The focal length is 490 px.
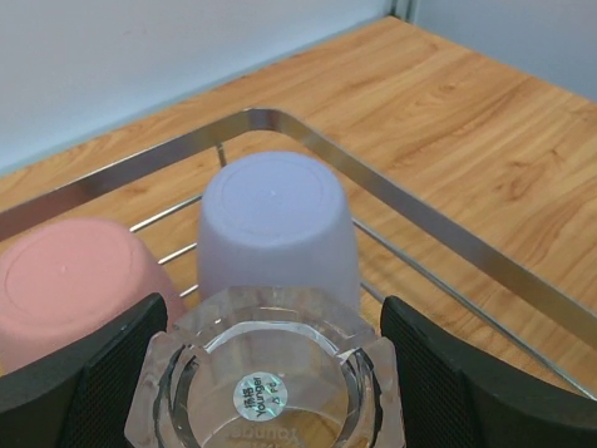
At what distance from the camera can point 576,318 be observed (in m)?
0.17

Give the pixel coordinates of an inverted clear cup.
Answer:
[265, 426]

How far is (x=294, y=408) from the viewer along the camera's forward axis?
10.5 cm

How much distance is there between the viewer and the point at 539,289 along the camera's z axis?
18.1cm

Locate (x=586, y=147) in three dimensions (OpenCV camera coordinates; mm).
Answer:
(244, -64, 427)

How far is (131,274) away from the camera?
0.496ft

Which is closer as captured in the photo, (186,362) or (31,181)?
(186,362)

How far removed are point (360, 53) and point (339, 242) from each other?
1.377 ft

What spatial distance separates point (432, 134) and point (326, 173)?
281 mm

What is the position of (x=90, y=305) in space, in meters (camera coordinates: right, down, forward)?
(-0.062, 0.024, 0.142)

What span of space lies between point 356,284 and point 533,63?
481mm

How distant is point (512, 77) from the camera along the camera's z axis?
0.51 m

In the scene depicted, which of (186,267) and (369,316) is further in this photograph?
(186,267)

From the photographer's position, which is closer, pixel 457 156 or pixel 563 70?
pixel 457 156

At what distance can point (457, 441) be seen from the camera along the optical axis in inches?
3.67

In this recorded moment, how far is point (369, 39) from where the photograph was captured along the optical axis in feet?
1.86

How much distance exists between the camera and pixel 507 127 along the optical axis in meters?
0.45

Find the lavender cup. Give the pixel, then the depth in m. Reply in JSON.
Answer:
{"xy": [274, 226], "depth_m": 0.164}
